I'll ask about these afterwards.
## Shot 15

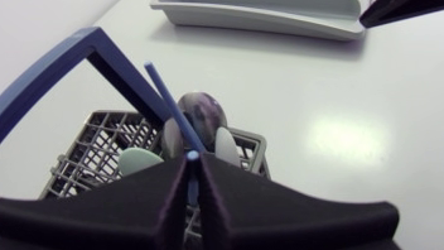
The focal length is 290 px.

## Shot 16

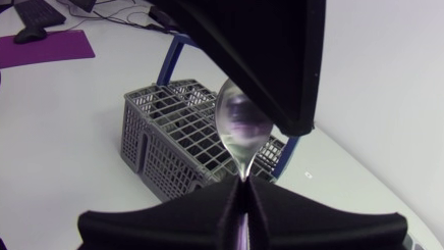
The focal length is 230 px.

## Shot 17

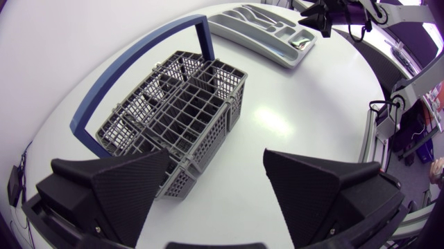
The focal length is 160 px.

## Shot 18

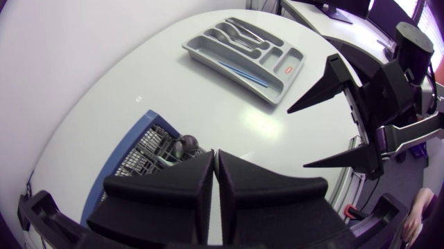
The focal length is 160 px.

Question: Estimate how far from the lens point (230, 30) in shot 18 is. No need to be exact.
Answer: The picture puts point (230, 30) in shot 18 at a depth of 56 centimeters.

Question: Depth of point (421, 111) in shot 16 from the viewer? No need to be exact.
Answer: Point (421, 111) in shot 16 has a depth from the camera of 49 centimeters.

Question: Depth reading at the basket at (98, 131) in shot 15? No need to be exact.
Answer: The camera sees the basket at (98, 131) in shot 15 at a depth of 21 centimeters.

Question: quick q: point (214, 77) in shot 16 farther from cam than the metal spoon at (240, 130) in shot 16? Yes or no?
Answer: yes

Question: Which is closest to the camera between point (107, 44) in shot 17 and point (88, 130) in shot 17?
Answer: Of point (107, 44) in shot 17 and point (88, 130) in shot 17, the camera is closer to point (88, 130) in shot 17.

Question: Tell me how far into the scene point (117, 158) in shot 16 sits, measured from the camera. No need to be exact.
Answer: By my estimate, point (117, 158) in shot 16 is 36 centimeters from the camera.

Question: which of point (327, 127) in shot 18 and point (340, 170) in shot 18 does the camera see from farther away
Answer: Between point (340, 170) in shot 18 and point (327, 127) in shot 18, the one that lies farther from the camera is point (327, 127) in shot 18.

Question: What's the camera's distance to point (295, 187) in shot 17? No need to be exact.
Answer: In camera coordinates, point (295, 187) in shot 17 has a depth of 6 centimeters.

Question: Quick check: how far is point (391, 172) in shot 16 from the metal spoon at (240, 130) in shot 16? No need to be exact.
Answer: The distance from point (391, 172) in shot 16 to the metal spoon at (240, 130) in shot 16 is 73 centimeters.

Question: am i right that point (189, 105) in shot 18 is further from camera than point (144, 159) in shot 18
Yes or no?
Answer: yes

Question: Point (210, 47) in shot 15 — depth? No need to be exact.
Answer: The distance from the camera to point (210, 47) in shot 15 is 43 centimeters.

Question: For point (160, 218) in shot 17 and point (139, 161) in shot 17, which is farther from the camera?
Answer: Checking point (160, 218) in shot 17 against point (139, 161) in shot 17, the farther from the camera turns out to be point (160, 218) in shot 17.

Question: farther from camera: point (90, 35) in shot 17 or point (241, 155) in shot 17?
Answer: Of point (90, 35) in shot 17 and point (241, 155) in shot 17, the one sitting further away is point (90, 35) in shot 17.

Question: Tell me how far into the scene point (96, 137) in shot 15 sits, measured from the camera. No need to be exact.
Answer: Point (96, 137) in shot 15 has a depth from the camera of 20 centimeters.

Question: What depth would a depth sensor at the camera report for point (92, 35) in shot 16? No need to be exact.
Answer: From the lens, point (92, 35) in shot 16 is about 68 centimeters away.

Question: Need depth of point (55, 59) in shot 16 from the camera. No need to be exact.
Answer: Measured from the camera, point (55, 59) in shot 16 is 49 centimeters away.

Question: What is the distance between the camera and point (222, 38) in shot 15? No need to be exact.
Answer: The depth of point (222, 38) in shot 15 is 43 centimeters.

